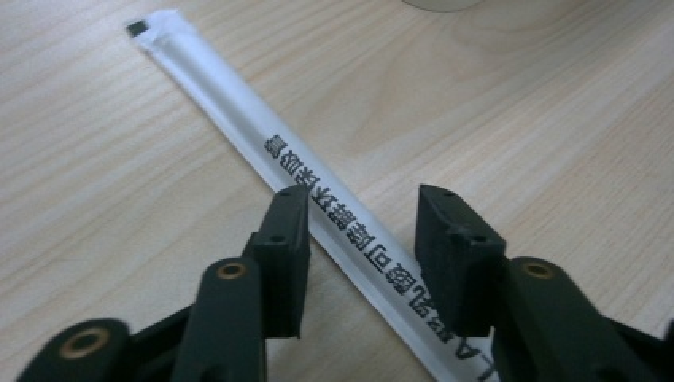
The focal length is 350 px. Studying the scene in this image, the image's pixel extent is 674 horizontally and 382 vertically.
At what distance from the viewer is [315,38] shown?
0.152m

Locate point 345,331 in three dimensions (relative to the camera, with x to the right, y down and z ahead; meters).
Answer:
(0.003, 0.042, 0.103)

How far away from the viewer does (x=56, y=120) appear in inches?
5.19

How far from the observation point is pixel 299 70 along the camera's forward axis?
0.144 meters

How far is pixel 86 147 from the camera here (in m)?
0.127

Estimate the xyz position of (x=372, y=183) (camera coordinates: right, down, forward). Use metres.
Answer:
(0.013, -0.003, 0.123)

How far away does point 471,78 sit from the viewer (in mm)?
144

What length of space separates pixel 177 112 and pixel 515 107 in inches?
5.31

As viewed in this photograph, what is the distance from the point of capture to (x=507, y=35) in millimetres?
155

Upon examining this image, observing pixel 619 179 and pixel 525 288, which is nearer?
pixel 525 288

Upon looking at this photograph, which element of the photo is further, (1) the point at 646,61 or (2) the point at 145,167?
(1) the point at 646,61

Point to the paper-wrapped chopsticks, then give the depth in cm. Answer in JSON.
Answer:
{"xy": [318, 198], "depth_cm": 11.9}

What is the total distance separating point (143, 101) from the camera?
0.136 metres

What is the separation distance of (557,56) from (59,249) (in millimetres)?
207

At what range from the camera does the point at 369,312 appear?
10.6cm

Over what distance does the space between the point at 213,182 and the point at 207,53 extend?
62mm

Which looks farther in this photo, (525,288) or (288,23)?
(288,23)

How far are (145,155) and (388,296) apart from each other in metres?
0.100
